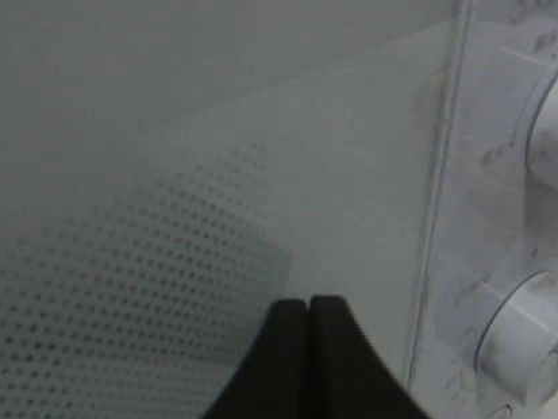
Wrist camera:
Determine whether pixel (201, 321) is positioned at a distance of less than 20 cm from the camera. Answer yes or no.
yes
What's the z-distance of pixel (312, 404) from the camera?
10.2 cm
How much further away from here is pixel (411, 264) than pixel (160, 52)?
6.4 cm
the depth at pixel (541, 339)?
18.3 cm
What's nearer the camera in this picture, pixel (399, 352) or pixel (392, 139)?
pixel (392, 139)
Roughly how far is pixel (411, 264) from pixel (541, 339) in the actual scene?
5.8 cm
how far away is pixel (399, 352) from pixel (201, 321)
6.8 cm
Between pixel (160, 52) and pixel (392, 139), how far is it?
5.5 cm
